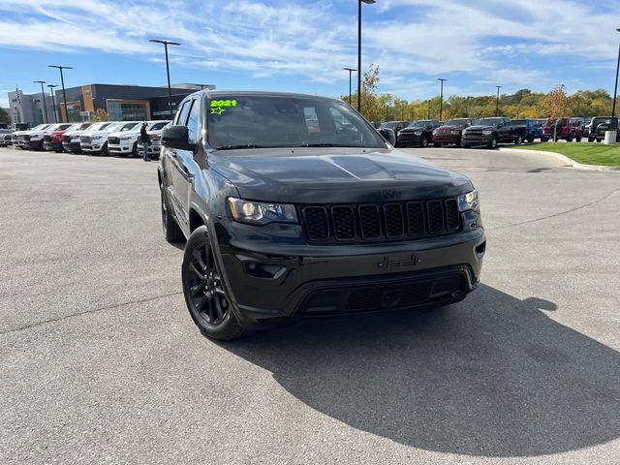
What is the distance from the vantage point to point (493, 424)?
2559 millimetres

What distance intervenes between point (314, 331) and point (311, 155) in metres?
1.32

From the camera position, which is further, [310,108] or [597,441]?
[310,108]

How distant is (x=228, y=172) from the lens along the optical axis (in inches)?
126

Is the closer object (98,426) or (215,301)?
(98,426)

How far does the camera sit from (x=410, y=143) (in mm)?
34219

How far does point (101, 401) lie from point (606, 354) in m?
3.26

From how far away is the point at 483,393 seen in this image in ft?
9.36

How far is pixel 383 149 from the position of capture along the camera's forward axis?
427 centimetres

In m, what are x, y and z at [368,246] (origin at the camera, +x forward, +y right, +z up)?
(2.90, 0.35, -0.08)

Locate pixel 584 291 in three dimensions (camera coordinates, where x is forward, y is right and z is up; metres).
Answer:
(4.62, 2.59, -0.55)

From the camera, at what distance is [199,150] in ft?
12.9

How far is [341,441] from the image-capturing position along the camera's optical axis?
2426 millimetres

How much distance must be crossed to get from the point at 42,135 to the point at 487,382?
127 feet

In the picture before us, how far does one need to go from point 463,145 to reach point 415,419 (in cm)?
3107

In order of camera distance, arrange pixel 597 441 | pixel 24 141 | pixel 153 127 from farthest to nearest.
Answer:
pixel 24 141 > pixel 153 127 > pixel 597 441

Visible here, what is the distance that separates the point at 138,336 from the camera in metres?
3.61

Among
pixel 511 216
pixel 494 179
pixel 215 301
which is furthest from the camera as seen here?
pixel 494 179

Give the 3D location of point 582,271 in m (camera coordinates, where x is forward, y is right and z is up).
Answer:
(5.21, 2.90, -0.42)

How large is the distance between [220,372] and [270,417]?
0.58m

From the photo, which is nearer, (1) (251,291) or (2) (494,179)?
(1) (251,291)

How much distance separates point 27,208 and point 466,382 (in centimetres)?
920

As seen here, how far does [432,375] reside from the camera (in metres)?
3.05
